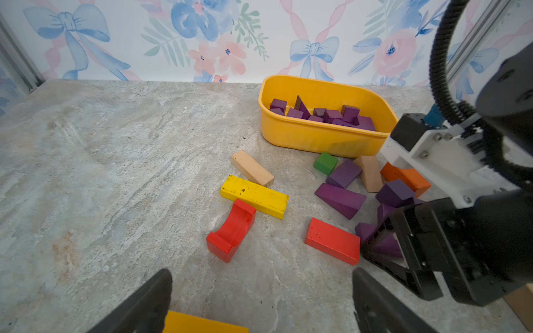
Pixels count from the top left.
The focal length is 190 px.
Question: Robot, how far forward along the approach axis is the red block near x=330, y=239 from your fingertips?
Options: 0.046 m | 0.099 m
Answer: 0.099 m

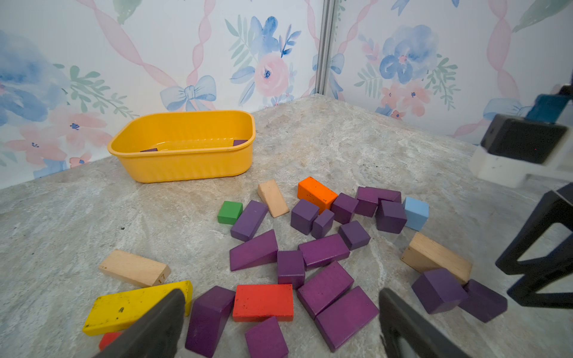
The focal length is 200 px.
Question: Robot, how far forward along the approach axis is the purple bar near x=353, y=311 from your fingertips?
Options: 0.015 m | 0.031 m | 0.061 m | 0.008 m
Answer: 0.061 m

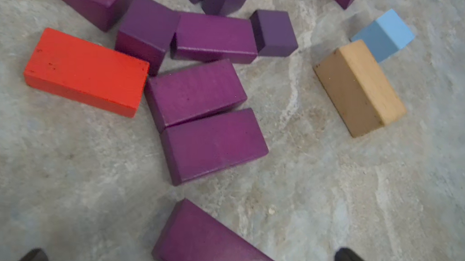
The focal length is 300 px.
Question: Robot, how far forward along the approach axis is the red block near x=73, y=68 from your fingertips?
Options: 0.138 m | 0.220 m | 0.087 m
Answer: 0.087 m

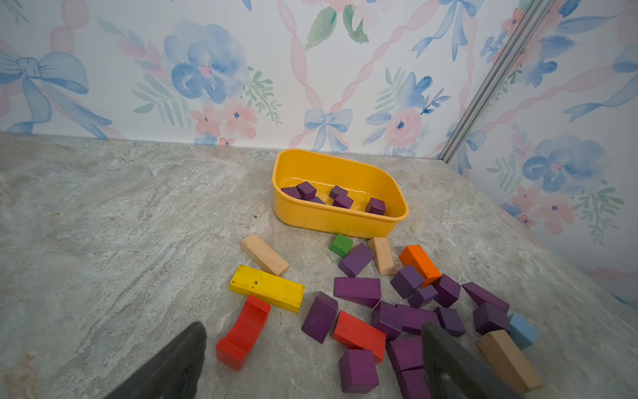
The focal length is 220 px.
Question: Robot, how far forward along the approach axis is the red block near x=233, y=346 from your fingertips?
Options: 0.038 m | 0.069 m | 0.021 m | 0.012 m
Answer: 0.069 m

